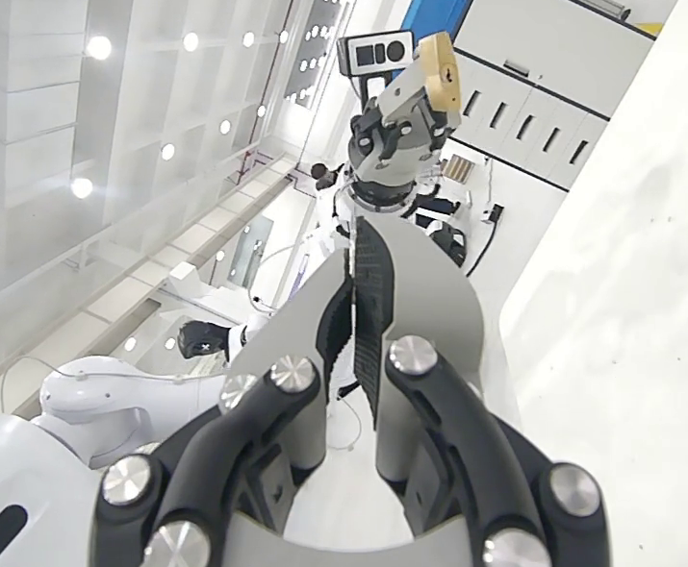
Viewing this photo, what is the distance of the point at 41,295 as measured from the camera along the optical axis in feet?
14.122

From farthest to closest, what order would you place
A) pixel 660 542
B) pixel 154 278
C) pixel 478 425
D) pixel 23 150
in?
pixel 154 278 > pixel 23 150 > pixel 660 542 > pixel 478 425

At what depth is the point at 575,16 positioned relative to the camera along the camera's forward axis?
6.390 feet

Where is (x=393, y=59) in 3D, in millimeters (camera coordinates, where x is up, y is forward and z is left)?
(196, 383, -47)

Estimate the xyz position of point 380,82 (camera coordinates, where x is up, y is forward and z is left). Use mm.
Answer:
(180, 393, -37)

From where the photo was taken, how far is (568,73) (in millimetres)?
2051

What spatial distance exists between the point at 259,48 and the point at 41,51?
3356mm

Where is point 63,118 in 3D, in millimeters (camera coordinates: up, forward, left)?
(1381, 3585, 2324)

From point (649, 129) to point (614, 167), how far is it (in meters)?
0.054

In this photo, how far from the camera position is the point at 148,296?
539.8 centimetres

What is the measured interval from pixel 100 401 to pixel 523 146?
2228 millimetres

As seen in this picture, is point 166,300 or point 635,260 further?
point 166,300

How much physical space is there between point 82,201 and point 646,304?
15.938ft

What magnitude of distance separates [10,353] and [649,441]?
5.221m

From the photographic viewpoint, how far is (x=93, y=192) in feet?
14.370

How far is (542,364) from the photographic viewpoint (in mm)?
498

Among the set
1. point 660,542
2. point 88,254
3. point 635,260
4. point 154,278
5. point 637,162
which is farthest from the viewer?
point 154,278

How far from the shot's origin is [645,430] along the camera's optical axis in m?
0.320

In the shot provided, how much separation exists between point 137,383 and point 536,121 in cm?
219.9

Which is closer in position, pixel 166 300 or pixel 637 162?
pixel 637 162

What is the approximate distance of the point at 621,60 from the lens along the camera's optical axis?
1984 mm

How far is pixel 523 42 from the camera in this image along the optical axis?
6.657 ft

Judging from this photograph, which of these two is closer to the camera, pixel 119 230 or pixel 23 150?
pixel 23 150
